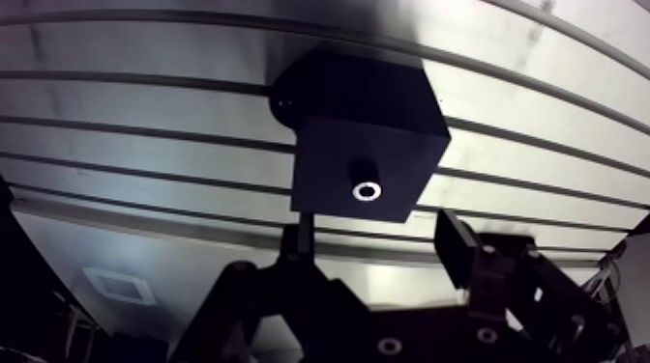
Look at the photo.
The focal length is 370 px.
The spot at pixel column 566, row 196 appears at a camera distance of 12.5 inches.
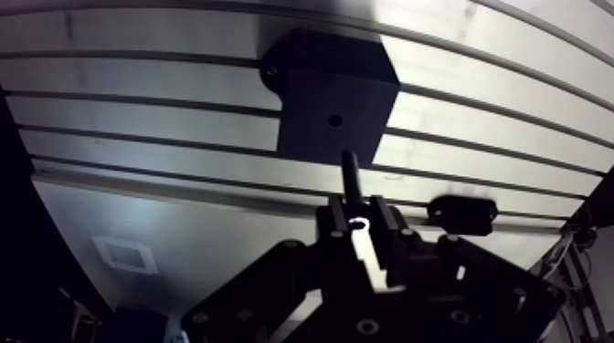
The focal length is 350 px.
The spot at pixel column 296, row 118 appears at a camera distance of 9.4 inches.
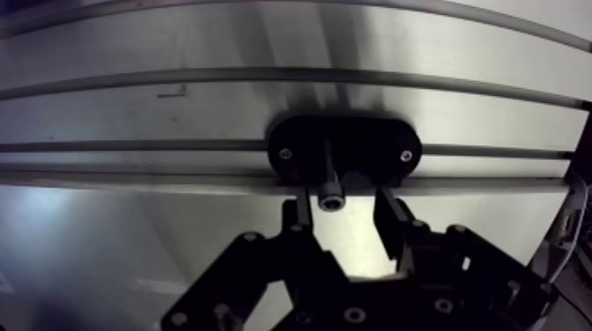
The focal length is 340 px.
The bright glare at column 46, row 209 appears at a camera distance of 9.8 inches.
